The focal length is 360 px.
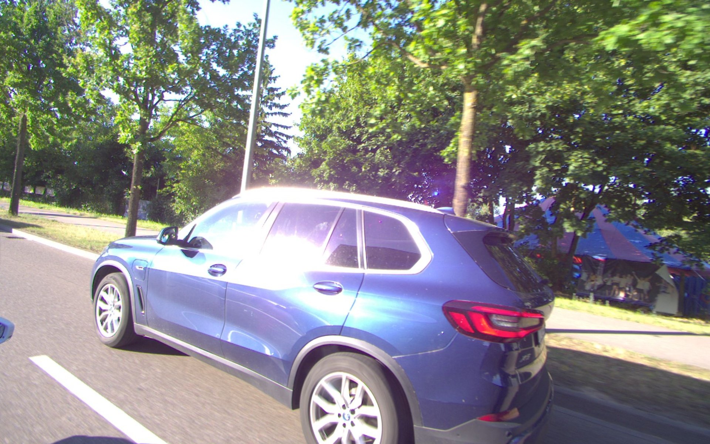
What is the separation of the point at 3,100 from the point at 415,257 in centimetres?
2357

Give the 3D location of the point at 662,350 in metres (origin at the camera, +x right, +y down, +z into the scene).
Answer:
(5.12, 1.92, 6.11)

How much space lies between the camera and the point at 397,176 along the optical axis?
14.5m

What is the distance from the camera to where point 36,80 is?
593 inches

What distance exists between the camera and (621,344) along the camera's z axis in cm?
617

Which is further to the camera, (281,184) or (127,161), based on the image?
(127,161)

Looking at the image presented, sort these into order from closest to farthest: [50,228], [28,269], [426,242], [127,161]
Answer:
[426,242]
[28,269]
[50,228]
[127,161]

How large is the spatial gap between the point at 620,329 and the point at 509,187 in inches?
234

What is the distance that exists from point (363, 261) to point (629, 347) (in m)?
5.79

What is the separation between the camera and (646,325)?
316 inches

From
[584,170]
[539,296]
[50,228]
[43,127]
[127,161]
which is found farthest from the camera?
[127,161]

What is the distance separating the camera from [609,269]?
50.2ft

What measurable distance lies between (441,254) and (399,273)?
0.38 m

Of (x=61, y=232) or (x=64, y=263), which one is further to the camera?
(x=61, y=232)

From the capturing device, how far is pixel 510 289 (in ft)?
6.50

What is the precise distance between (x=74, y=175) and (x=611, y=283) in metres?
39.1

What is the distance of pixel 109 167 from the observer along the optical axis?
2984cm

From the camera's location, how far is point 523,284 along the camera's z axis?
78.2 inches

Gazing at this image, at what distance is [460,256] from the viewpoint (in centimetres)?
220

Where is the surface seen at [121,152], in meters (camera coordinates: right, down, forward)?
(-19.36, -6.29, 30.00)

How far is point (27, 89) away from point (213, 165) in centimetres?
1324

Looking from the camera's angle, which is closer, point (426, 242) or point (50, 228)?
point (426, 242)

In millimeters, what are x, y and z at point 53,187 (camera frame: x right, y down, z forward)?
(-27964, -3947, 33665)
